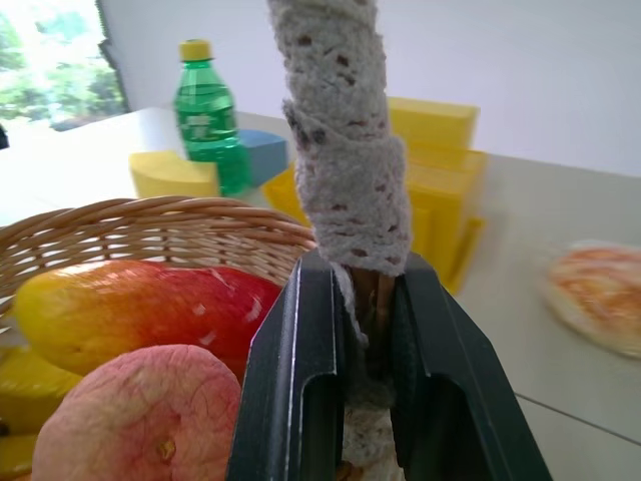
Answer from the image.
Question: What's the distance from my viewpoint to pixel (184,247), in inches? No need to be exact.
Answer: Approximately 9 in

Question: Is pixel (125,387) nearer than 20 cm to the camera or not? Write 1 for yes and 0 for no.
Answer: 1

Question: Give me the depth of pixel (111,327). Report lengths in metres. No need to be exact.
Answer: Approximately 0.15 m

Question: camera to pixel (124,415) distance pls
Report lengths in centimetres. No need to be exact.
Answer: Approximately 11 cm

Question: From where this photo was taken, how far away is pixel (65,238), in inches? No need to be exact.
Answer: Approximately 8 in

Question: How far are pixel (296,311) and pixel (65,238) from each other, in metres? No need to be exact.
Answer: Approximately 0.19 m

